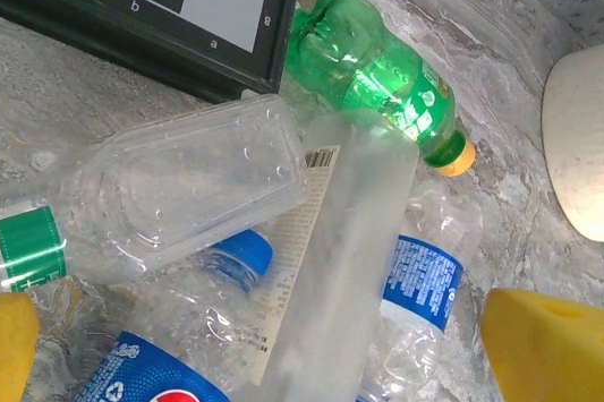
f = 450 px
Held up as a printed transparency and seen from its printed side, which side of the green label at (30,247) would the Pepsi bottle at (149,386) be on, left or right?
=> right
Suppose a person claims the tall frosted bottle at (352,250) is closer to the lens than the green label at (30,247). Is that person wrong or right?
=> wrong
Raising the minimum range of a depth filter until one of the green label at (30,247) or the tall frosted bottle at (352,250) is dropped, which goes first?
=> the green label
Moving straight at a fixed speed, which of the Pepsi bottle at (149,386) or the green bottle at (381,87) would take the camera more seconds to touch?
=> the green bottle
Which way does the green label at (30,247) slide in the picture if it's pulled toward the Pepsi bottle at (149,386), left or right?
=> right
